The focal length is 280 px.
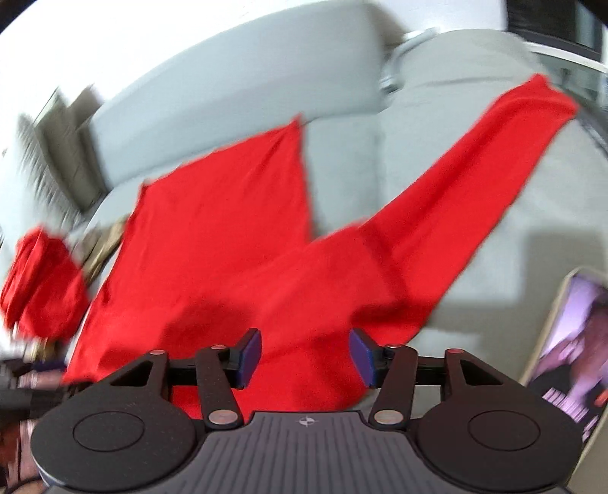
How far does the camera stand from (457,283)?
0.20 m

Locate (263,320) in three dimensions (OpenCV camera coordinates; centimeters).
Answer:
(-3.7, 4.5, 22.3)

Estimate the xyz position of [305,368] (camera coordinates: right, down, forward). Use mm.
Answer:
(-3, 73, 191)

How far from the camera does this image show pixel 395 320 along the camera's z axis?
8.18 inches

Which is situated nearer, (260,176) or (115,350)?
(115,350)

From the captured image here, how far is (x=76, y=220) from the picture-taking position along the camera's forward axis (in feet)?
2.13

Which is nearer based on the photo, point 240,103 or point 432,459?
point 432,459

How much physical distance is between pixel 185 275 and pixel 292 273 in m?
0.17

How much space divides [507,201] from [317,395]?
0.713 feet

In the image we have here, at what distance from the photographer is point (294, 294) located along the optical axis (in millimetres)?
227

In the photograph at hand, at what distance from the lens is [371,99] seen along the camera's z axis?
0.45 meters

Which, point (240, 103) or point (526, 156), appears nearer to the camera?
point (526, 156)

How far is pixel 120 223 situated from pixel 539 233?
2.082 feet

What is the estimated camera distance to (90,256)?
1.478 feet

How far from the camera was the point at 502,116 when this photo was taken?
0.22m

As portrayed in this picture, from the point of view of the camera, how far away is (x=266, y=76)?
1.512ft

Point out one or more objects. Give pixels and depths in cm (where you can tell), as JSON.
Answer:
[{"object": "lit screen", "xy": [570, 342]}, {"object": "red garment", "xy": [227, 236], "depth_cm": 34.8}]
